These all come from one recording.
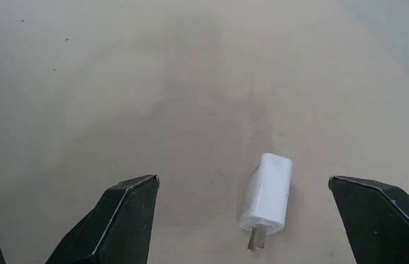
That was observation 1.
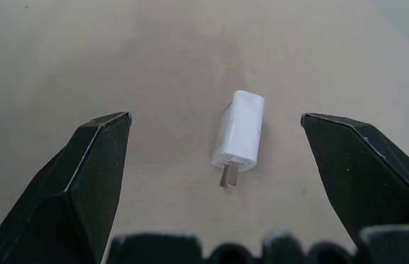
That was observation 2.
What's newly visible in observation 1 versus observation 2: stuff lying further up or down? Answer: up
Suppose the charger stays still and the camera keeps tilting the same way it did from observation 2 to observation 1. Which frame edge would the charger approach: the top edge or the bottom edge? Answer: the bottom edge
